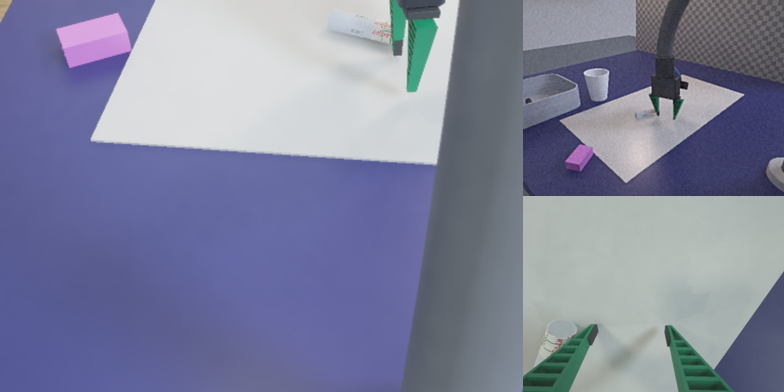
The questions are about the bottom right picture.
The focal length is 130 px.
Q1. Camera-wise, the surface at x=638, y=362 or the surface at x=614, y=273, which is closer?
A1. The surface at x=614, y=273.

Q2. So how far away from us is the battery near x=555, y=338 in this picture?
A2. 0.07 m.

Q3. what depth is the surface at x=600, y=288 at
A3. 0.08 m.

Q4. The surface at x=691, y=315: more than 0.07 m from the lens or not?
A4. Yes.

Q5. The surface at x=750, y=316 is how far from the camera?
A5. 0.11 m.

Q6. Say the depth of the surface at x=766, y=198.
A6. 0.08 m.

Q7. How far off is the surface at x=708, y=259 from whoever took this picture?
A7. 0.09 m.

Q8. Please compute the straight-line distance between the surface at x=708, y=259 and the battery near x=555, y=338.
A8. 0.11 m.

